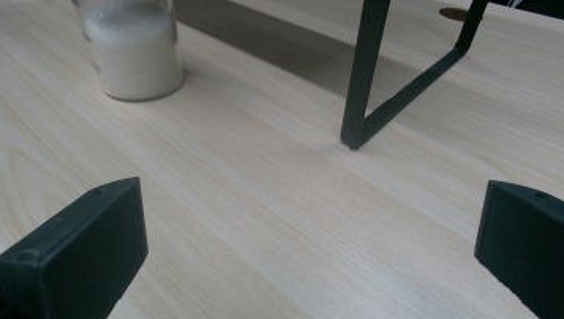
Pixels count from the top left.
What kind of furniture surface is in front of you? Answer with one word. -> Table
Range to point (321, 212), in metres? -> 0.201
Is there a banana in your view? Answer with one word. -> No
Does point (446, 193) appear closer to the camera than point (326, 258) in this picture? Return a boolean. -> false
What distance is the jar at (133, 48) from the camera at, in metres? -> 0.264
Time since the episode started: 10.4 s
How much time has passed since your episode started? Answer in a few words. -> 10.4 s
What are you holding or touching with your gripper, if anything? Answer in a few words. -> Nothing, the gripper is empty.
